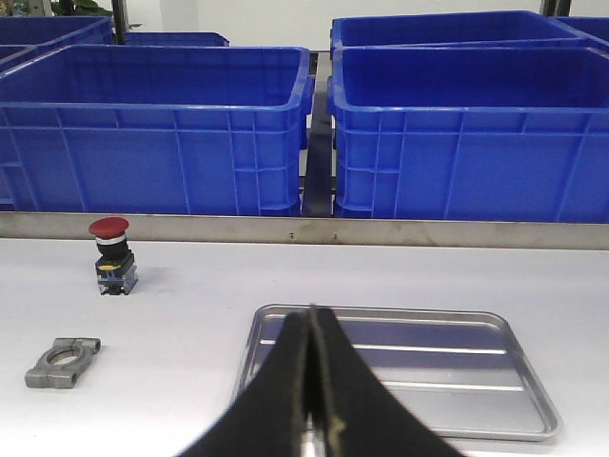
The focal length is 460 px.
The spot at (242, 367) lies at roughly 38.4 centimetres from the camera.
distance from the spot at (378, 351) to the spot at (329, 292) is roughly 10.2 centimetres
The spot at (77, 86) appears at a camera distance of 79.3 centimetres.
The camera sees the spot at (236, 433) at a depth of 6.7 centimetres.
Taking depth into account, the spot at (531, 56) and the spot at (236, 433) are 79.3 centimetres apart.
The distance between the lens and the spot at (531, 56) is 72.1 centimetres.
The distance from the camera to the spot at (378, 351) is 39.9 centimetres.
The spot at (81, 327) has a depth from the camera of 44.1 centimetres.
